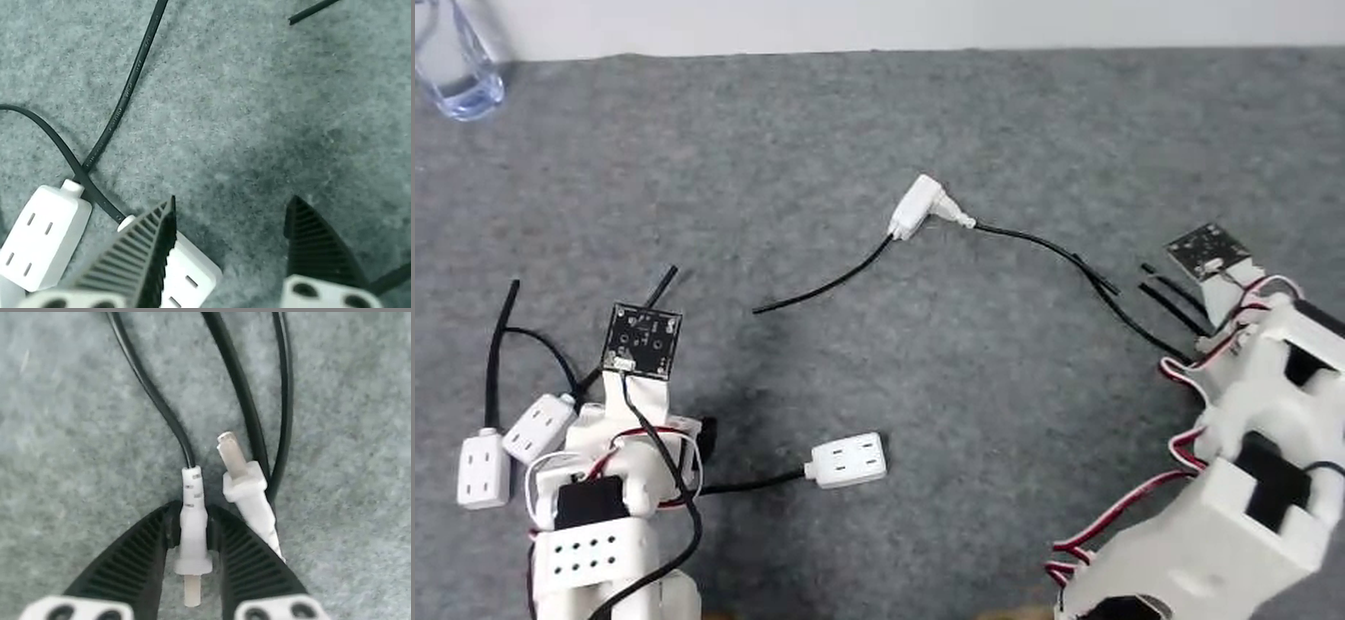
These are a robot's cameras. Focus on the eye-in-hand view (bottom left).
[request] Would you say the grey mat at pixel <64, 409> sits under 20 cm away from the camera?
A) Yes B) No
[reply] A
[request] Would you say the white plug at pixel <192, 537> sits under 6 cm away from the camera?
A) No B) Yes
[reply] A
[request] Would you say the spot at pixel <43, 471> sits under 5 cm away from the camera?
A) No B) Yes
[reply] A
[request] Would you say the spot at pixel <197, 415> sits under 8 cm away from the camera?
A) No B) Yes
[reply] A
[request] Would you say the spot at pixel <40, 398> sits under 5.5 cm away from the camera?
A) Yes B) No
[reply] B
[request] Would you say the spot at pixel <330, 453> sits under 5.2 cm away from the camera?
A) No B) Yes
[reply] A
